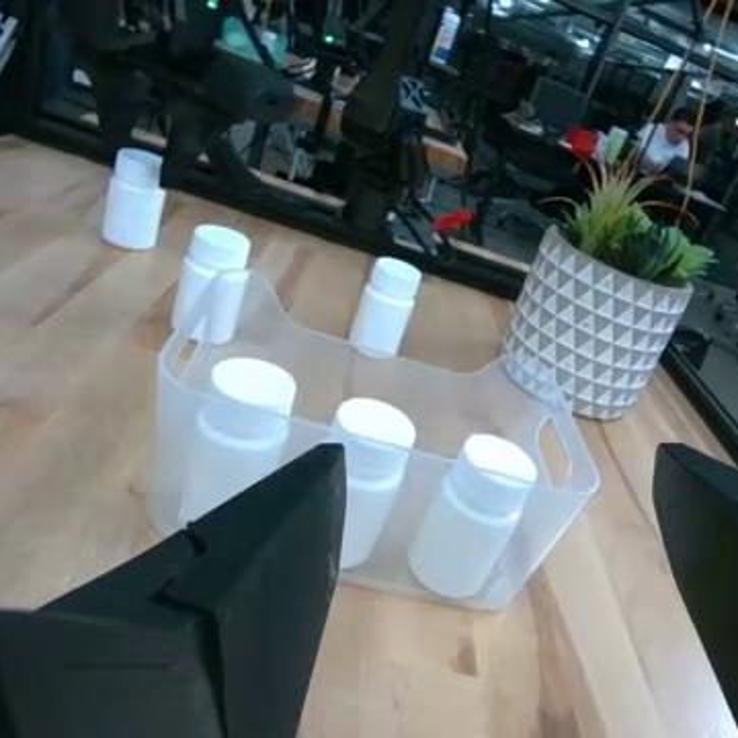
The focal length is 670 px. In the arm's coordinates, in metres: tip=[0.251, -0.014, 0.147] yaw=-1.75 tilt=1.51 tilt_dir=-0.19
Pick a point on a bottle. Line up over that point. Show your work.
Bottle: at (472, 519)
Where the gripper would land: below the picture
Error right in the picture ≈ 0.035 m
Error up in the picture ≈ 0.146 m
Picture right, in the arm's axes = (cos(yaw), sin(yaw)) = (cos(-1.75), sin(-1.75)) = (-0.178, -0.984)
Picture up, in the arm's axes = (-sin(yaw), cos(yaw)) = (0.984, -0.178)
Move = error right × picture right + error up × picture up = 0.035 × (-0.178, -0.984) + 0.146 × (0.984, -0.178) = (0.137, -0.060) m
Goal = tip + move = (0.251, -0.014) + (0.137, -0.060) = (0.388, -0.074) m
Length of the move = √(0.137² + (-0.060)²) = 0.150 m
Lined up already (within 0.02 m)? 0.150 ≥ 0.02, so no
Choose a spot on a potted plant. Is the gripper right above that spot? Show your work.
Potted plant: at (618, 265)
Where the gripper would land: below the picture
Error right in the picture ≈ 0.137 m
Error up in the picture ≈ 0.421 m
Picture right, in the arm's axes = (cos(yaw), sin(yaw)) = (cos(-1.75), sin(-1.75)) = (-0.178, -0.984)
Picture up, in the arm's axes = (-sin(yaw), cos(yaw)) = (0.984, -0.178)
Move = error right × picture right + error up × picture up = 0.137 × (-0.178, -0.984) + 0.421 × (0.984, -0.178) = (0.390, -0.210) m
Goal = tip + move = (0.251, -0.014) + (0.390, -0.210) = (0.641, -0.224) m
Length of the move = √(0.390² + (-0.210)²) = 0.443 m
Lined up (within 0.02 m)? 0.443 ≥ 0.02, so no
